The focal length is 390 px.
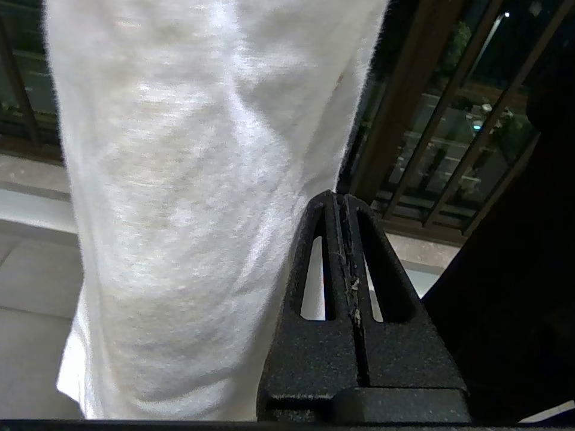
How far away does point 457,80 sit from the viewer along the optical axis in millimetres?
803

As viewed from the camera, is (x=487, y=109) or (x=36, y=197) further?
(x=36, y=197)

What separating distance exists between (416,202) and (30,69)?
3.379 feet

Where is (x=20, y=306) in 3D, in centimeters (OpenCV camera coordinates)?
(-73.8, 25.4, 111.6)

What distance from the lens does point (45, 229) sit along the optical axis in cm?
121.9

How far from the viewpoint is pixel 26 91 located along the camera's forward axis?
993 millimetres

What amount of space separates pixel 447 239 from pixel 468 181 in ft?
0.64

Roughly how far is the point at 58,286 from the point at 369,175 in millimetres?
949

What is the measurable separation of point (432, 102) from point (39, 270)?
1.19 metres

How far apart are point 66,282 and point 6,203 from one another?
0.28 meters

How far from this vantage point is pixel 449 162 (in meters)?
0.97

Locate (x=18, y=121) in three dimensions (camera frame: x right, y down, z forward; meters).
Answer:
(-0.713, -0.251, 1.071)

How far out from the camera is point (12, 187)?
42.36 inches

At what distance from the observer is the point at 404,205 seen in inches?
42.97

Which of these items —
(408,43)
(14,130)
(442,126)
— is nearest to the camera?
(408,43)

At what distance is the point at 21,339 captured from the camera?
1.06 m

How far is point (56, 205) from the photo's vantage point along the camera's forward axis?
114.9cm

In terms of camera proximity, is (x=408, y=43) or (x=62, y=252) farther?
(x=62, y=252)

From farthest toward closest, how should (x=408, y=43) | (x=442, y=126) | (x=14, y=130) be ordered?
(x=14, y=130)
(x=442, y=126)
(x=408, y=43)

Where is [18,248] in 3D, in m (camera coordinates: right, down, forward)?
(-0.822, 0.100, 1.232)

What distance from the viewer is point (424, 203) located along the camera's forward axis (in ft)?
3.56

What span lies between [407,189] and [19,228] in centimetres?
116.7

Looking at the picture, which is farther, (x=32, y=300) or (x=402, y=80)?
(x=32, y=300)
